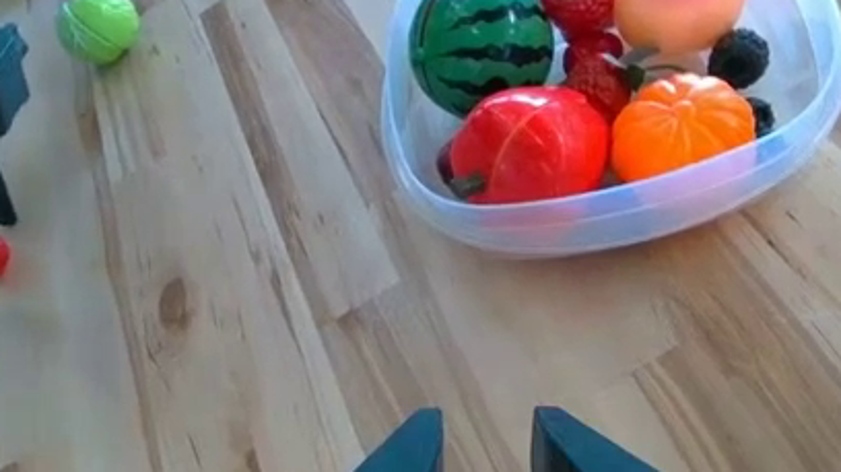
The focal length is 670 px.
If the orange ball at (681, 124) is the target, which direction of camera turn would worsen the aim, right or left?
(1) left
(2) right
Answer: (1)
Suppose the orange ball at (681, 124) is rotated so it points at the striped green ball at (483, 36). Does it then point left or right in the camera's view?
(1) left
(2) right
Answer: (1)
